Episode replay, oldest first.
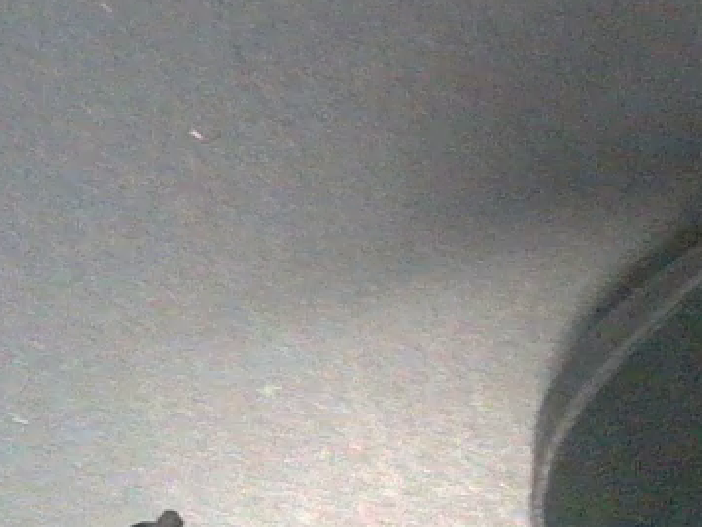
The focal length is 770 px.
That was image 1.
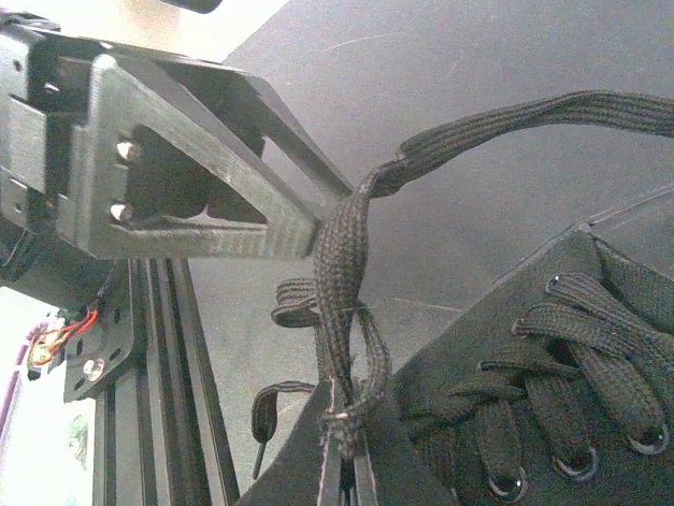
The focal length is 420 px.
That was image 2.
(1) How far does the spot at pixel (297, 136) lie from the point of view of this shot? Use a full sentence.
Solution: The camera's distance to the spot at pixel (297, 136) comes out to 17.3 centimetres.
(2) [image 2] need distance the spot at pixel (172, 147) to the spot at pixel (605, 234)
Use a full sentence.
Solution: Between the spot at pixel (172, 147) and the spot at pixel (605, 234), the distance is 14.2 centimetres.
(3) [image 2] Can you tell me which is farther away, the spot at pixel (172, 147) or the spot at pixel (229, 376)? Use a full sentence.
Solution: Ranking the spot at pixel (172, 147) and the spot at pixel (229, 376) by depth, the farther comes out as the spot at pixel (229, 376).
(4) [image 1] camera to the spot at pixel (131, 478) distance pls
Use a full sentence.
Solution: Looking through the camera, the spot at pixel (131, 478) is about 18.6 centimetres away.
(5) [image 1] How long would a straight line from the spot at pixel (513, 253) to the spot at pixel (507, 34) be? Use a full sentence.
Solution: The actual distance between the spot at pixel (513, 253) and the spot at pixel (507, 34) is close to 4.1 centimetres.
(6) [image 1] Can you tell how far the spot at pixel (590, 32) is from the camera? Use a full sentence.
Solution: Judging by eye, the spot at pixel (590, 32) is 13.8 centimetres from the camera.
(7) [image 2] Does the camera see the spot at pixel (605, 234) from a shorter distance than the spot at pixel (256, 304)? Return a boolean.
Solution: true
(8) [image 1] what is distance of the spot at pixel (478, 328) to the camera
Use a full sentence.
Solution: Looking through the camera, the spot at pixel (478, 328) is about 15.4 centimetres away.
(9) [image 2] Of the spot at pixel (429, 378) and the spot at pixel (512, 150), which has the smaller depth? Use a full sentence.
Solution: In the depth comparison of the spot at pixel (429, 378) and the spot at pixel (512, 150), the closer one is the spot at pixel (429, 378).
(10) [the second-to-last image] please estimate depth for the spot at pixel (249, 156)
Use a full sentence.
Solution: The z-distance from the camera to the spot at pixel (249, 156) is 16.3 centimetres.
